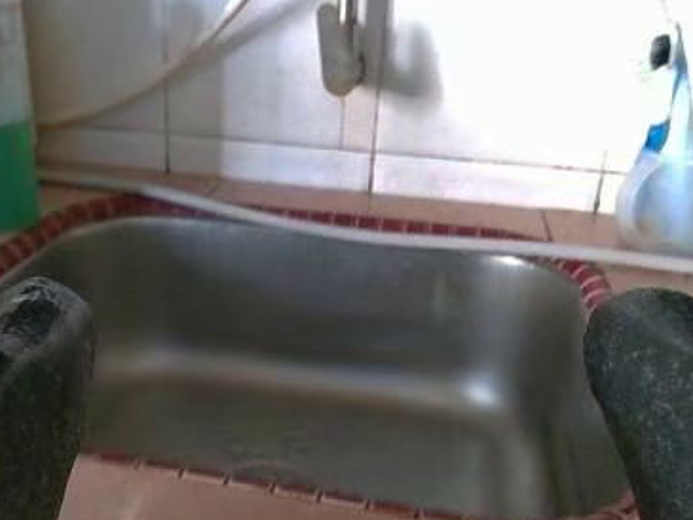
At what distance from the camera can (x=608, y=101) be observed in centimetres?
62.6

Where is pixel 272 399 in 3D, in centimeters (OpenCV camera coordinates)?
(-6.3, 11.6, 62.8)

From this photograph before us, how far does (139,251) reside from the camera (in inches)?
24.09

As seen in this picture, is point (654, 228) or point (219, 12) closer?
point (654, 228)

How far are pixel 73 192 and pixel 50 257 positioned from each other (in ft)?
0.313

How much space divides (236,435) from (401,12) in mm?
364

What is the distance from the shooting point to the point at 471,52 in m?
0.624

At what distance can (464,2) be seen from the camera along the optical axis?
611mm

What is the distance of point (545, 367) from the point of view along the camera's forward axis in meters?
0.551

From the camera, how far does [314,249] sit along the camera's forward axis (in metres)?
0.604

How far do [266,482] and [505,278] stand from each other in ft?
1.057

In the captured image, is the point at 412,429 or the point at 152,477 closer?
the point at 152,477

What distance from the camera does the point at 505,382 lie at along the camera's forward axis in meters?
0.596

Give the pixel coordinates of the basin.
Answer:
(318, 365)

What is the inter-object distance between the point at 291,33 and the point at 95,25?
17.7 centimetres

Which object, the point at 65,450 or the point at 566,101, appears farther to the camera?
the point at 566,101

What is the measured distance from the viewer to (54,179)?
645 mm

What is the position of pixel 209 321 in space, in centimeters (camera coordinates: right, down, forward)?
(-11.7, 5.2, 63.8)
